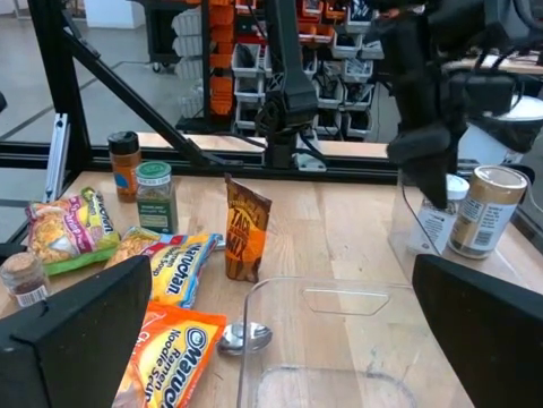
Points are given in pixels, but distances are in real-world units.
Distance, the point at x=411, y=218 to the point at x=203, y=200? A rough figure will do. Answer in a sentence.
The segment joining the point at x=411, y=218 and the point at x=203, y=200 has a length of 31 cm.

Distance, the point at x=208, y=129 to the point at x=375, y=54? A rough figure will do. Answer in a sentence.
The segment joining the point at x=208, y=129 and the point at x=375, y=54 has a length of 119 cm.

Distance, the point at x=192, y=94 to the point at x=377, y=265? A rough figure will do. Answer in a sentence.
The segment joining the point at x=192, y=94 and the point at x=377, y=265 has a length of 246 cm.

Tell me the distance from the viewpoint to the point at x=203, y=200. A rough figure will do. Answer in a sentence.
The estimated depth of the point at x=203, y=200 from the camera is 59 cm.

